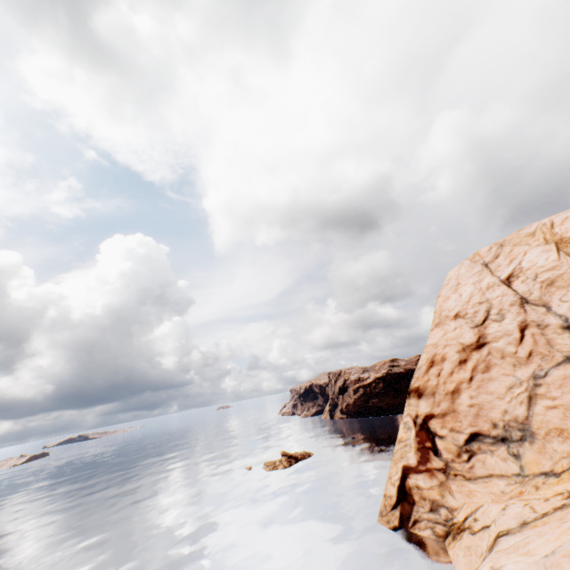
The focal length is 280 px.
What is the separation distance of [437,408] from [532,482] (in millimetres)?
11149

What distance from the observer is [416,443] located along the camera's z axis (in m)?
32.8

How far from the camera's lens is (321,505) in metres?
34.6

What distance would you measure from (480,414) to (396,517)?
46.7 feet

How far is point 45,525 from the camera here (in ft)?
149

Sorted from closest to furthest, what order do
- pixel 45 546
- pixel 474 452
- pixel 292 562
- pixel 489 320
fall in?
pixel 292 562 < pixel 474 452 < pixel 489 320 < pixel 45 546

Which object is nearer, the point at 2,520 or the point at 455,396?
the point at 455,396

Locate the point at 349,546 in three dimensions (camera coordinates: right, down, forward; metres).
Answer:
(5.77, 23.37, 25.48)

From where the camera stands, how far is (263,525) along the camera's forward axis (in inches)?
1280

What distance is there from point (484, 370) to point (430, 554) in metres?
19.1

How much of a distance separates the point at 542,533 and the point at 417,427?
21.5 m

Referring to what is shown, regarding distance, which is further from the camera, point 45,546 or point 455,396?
point 45,546

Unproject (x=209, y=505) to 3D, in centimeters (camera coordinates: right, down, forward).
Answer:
(-1088, 3188, 4122)

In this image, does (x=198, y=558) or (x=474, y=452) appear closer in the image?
(x=198, y=558)

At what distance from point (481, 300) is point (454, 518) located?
2426 centimetres

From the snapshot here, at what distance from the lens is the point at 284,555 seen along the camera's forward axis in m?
26.1

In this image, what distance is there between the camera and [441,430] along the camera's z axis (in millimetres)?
34031

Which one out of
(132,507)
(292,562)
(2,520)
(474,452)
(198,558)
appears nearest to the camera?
(292,562)

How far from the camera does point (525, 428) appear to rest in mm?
27109

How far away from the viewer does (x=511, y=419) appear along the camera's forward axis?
28.5m

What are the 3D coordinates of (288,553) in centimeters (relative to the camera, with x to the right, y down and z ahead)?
(29, 2472, 2623)

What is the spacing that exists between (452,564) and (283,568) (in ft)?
43.9

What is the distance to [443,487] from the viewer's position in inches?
1083
